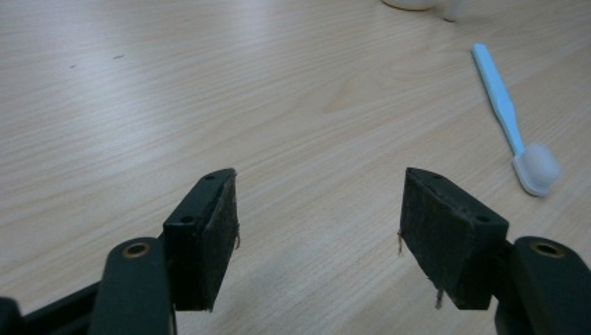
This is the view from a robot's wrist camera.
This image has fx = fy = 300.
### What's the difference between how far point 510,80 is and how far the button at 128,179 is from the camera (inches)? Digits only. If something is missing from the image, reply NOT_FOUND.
NOT_FOUND

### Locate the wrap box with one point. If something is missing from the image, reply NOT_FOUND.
NOT_FOUND

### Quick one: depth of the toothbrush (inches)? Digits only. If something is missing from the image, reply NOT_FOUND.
7.9

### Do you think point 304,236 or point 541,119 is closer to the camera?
point 304,236

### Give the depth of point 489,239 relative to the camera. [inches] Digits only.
2.6

